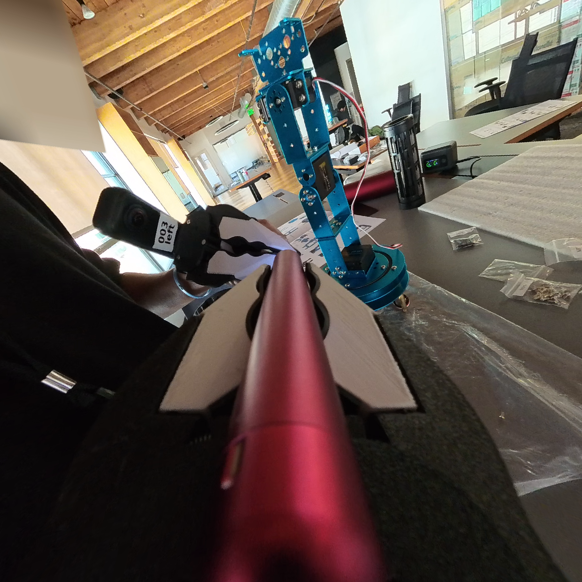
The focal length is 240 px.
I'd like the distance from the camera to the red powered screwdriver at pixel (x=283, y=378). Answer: approximately 2.2 in
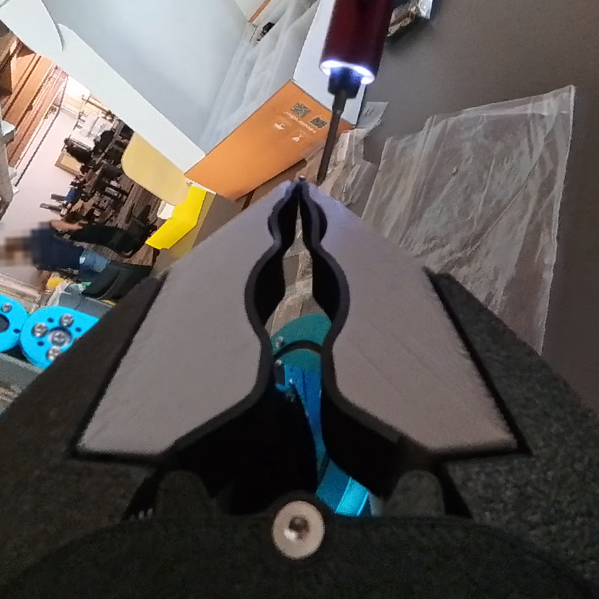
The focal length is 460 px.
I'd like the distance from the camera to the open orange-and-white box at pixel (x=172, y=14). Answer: approximately 23.8 in
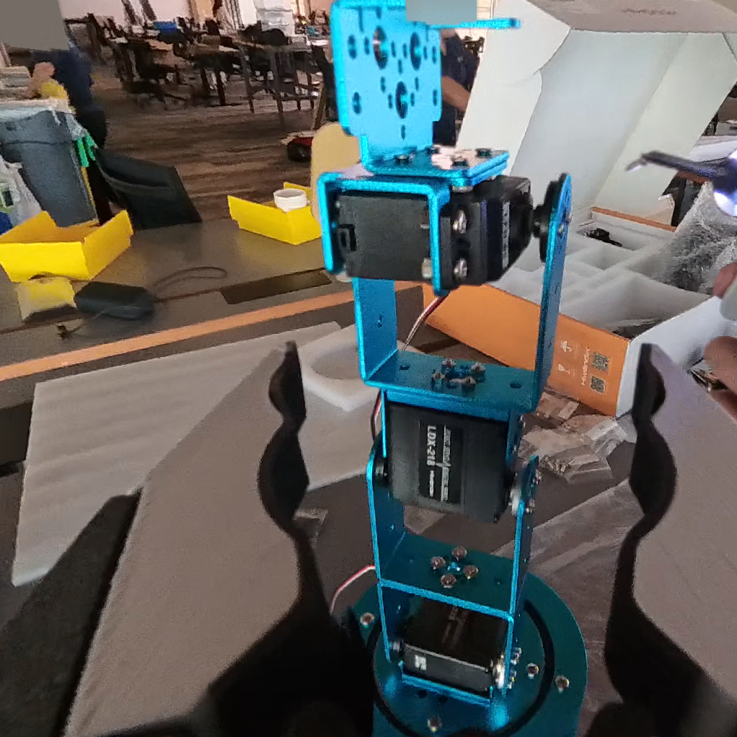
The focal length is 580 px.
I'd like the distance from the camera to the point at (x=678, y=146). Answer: approximately 27.5 in
